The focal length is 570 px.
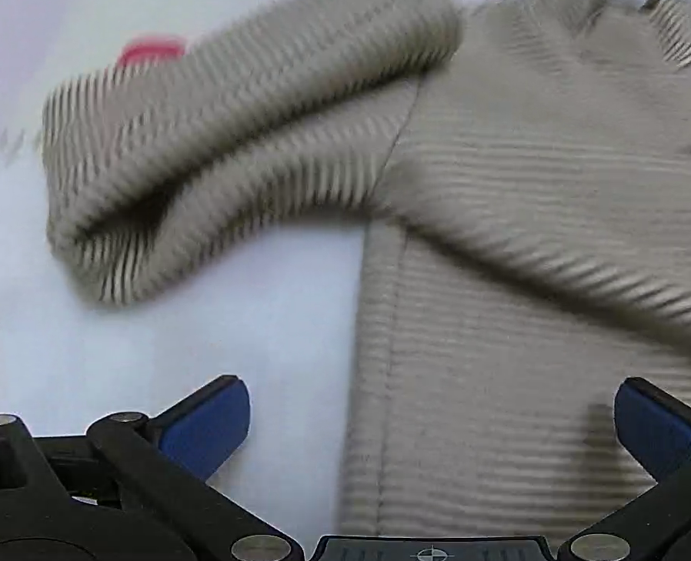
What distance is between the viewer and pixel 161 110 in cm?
16.9

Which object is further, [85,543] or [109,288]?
[109,288]

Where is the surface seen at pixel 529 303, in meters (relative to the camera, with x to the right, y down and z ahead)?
(0.053, 0.007, 0.161)

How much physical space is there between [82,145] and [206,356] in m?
0.079

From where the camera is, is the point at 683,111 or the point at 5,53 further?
the point at 5,53

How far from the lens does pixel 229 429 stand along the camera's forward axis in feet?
0.424

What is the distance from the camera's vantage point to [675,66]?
0.209 meters

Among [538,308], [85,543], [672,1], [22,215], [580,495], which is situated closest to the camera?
[85,543]

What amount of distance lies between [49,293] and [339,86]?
0.389ft

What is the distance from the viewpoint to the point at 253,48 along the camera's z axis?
0.174 metres

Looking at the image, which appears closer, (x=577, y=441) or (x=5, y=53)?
(x=577, y=441)

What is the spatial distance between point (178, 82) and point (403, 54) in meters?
0.075

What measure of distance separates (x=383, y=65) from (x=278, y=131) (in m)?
0.041

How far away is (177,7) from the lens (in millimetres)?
272

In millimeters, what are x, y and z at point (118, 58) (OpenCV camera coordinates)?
(-114, -105, 251)

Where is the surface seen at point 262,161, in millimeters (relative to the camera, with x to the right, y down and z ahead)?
(-26, -35, 170)

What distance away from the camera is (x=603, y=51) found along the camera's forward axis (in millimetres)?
205

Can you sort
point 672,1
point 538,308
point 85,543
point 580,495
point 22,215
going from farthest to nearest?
point 672,1 > point 22,215 > point 538,308 > point 580,495 > point 85,543

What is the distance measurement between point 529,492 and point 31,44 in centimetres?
30.2

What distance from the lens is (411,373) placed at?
0.155 metres

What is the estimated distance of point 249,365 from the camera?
166 millimetres

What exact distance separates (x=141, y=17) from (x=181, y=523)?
27.3cm

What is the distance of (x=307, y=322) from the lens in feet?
0.573
